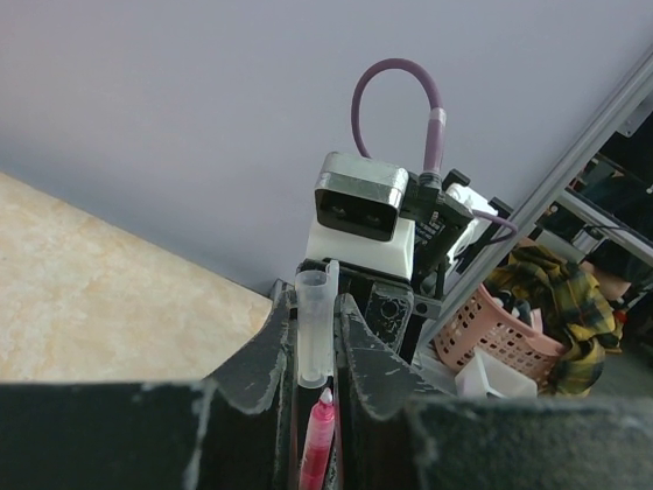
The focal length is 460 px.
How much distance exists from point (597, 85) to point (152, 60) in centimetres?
67.0

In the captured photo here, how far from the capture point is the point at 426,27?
65.2cm

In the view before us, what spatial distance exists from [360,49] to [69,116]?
17.99 inches

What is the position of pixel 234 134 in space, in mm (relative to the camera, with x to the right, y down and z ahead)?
(-144, -173, 713)

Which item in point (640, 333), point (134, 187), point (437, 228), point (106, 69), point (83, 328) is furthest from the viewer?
point (640, 333)

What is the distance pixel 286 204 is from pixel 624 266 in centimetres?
72.0

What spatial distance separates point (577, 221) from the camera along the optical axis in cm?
93.1

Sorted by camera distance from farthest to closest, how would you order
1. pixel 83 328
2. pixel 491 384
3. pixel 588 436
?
pixel 491 384 > pixel 83 328 > pixel 588 436

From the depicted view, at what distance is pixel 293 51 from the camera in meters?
0.662

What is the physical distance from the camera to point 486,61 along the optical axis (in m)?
0.675

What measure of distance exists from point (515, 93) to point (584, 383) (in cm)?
53.7

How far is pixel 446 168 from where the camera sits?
0.749 metres

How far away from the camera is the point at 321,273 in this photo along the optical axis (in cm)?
14.0

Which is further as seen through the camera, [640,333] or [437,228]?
[640,333]

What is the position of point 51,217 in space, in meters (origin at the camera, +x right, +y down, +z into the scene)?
(-0.405, -0.040, 0.658)

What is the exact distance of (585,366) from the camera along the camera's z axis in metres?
0.824

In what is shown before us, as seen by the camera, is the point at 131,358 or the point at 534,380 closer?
the point at 131,358

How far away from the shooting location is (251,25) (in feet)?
2.107

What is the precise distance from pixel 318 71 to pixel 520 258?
596 mm

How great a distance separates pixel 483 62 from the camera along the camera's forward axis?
676 millimetres

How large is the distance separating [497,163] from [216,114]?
0.458 m

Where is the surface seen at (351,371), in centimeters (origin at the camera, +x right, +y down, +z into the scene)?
(0.5, 2.4, 8.6)

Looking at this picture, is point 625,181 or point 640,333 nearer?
point 625,181
